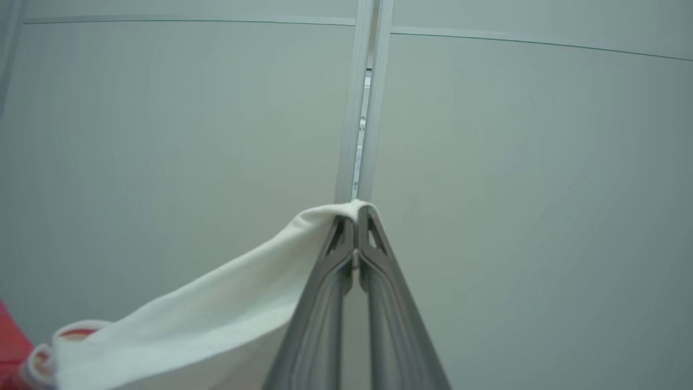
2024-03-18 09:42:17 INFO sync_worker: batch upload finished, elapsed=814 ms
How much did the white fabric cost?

Can't tell from the photo

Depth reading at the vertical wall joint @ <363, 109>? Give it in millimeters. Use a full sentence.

From where the picture was taken, the vertical wall joint @ <363, 109> is about 600 mm away.

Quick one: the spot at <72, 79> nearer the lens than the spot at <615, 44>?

No.

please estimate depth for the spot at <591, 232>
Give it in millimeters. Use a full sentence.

The depth of the spot at <591, 232> is 551 mm.

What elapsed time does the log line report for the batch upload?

The batch upload took 814 ms.

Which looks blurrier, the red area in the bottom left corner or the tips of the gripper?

The red area

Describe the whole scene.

A grey two-fingered gripper is closed on a piece of white fabric, which stretches down towards the lower left. Something red is partly visible in the bottom left corner. Behind it all are plain, pale grey-green panels separated by light-coloured strips.

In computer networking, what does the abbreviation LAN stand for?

Local area network

